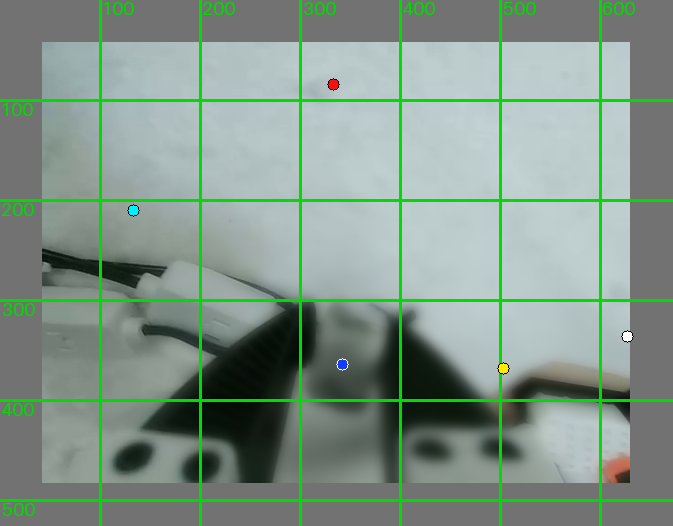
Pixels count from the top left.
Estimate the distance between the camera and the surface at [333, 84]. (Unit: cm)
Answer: Depth: 14.8cm.
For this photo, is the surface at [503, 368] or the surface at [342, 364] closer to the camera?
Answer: The surface at [342, 364] is the nearer one.
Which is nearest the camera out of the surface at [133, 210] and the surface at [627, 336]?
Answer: Should be the surface at [133, 210].
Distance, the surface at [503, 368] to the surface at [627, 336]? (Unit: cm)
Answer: About 6.0cm apart.
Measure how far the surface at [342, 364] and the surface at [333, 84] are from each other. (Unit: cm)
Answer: It comes to 9.6cm.
